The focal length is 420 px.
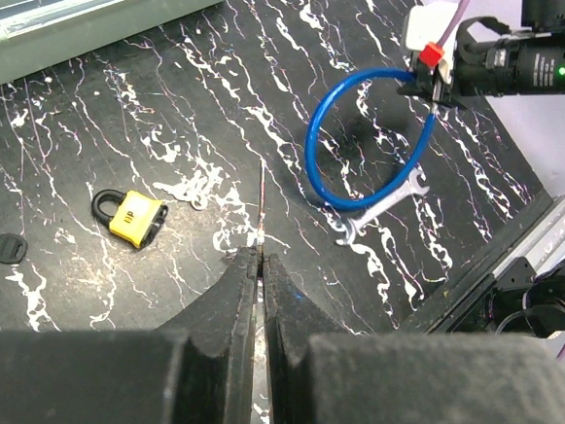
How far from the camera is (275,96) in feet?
1.77

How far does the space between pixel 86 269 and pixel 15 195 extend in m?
0.10

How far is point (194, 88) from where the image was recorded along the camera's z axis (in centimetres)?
49.5

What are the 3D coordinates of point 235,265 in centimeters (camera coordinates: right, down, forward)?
(-1.4, 1.6, 12.7)

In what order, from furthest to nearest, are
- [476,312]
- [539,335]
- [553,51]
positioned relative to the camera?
[476,312] > [539,335] > [553,51]

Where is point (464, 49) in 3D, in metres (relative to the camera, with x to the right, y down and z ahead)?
(0.191, -0.171, 0.446)

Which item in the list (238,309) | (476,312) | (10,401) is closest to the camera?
(10,401)

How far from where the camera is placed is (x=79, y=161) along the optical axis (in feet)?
1.38

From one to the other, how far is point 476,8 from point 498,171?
0.27m

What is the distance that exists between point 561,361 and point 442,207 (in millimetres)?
283

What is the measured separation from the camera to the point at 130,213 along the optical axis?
1.315 feet

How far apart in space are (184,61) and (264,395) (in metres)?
0.39

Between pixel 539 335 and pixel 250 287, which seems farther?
pixel 539 335

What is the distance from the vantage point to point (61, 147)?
0.42m

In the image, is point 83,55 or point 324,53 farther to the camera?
point 324,53

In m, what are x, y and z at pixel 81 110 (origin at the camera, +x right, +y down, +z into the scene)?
(-0.213, -0.107, 0.434)

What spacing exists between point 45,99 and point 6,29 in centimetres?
11.3

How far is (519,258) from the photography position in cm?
63.8

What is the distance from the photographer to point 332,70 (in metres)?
0.59

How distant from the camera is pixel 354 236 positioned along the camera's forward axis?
532mm

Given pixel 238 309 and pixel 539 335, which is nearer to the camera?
pixel 238 309

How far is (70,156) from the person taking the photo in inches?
16.42

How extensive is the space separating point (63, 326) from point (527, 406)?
419 mm
